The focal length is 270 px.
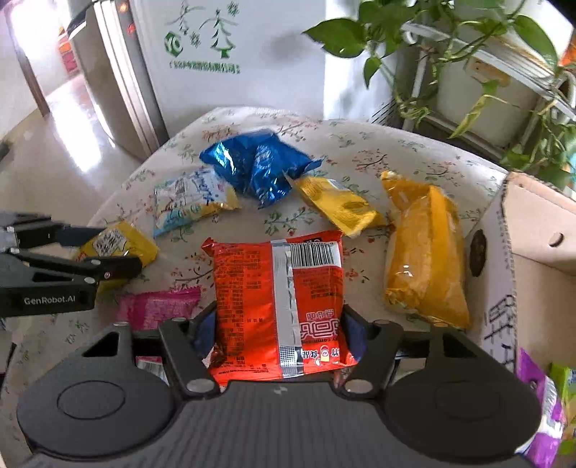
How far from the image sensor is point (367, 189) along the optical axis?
249 millimetres

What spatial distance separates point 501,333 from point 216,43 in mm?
485

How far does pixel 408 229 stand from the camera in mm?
178

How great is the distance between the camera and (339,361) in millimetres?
109

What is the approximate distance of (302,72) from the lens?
287 mm

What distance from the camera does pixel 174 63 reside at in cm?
42.0

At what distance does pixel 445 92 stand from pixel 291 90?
1.143 feet

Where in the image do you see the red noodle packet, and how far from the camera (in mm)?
(278, 298), 122 mm

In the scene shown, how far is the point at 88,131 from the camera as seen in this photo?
1.029 meters

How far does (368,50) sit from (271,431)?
0.434 metres

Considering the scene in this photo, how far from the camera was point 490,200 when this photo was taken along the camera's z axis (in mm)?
244

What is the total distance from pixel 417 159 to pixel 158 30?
21.16 inches

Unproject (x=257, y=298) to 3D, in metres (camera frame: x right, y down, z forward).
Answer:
(-0.011, 0.024, 0.123)

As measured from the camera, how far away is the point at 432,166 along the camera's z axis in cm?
27.5

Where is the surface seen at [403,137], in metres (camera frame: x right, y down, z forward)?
(0.162, -0.143, 0.306)

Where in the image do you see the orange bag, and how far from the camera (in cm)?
(424,259), 15.2 cm

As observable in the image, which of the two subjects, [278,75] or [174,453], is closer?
[174,453]

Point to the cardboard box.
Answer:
[511, 273]

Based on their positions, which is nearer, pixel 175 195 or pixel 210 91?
pixel 175 195
